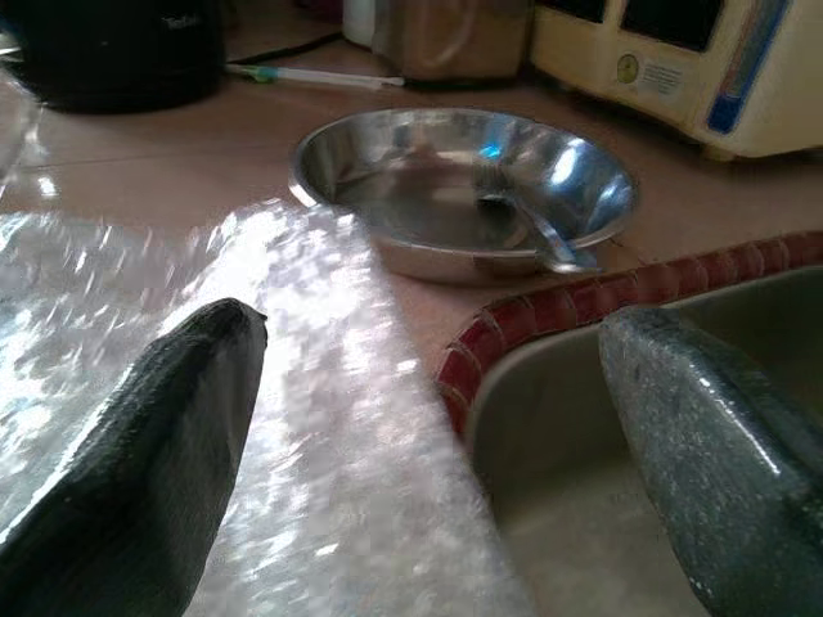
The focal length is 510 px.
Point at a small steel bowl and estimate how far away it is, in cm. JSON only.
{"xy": [399, 166], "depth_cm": 29.7}
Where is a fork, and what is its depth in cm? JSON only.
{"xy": [556, 253], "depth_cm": 19.7}
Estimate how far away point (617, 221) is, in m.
0.21
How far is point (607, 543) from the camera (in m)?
0.29
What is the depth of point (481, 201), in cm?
27.6
